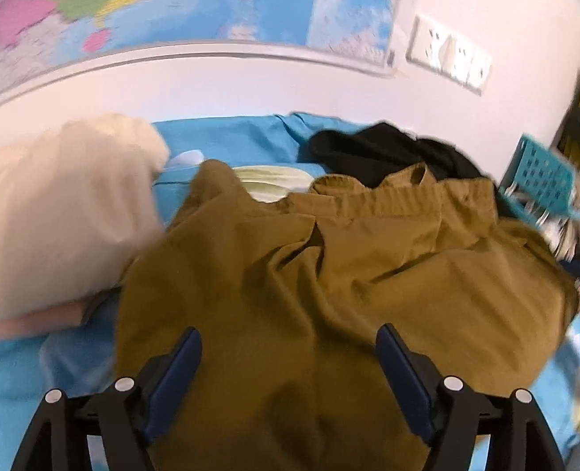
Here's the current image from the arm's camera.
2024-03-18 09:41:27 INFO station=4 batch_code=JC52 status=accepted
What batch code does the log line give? JC52
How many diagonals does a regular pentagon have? A regular pentagon has five diagonals.
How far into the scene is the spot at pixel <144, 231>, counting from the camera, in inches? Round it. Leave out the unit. 6
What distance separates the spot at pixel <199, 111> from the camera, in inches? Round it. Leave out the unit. 13
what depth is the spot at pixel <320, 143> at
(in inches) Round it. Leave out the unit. 14
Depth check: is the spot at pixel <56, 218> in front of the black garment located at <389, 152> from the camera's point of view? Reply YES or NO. YES
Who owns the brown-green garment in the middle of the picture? The photo doesn't show who owns it, so I can't tell.
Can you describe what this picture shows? A two-fingered black gripper is over a crumpled olive-brown garment on a bed-like surface with blue fabric, with a pale pillow-like cushion on the left, a black cloth behind, and a colourful map-like poster on the white wall.
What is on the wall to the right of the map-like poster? A white switch or socket panel is on the wall to the right of the poster.
